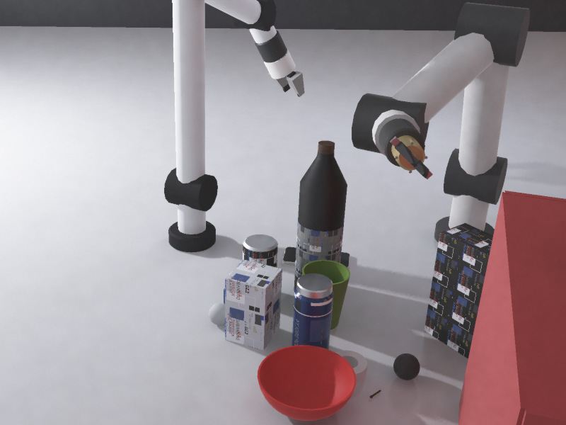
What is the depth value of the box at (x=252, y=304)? roughly 106.8 centimetres
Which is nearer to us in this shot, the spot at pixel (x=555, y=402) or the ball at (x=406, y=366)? the spot at pixel (x=555, y=402)
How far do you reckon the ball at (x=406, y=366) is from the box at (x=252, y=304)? roughly 26.9 centimetres
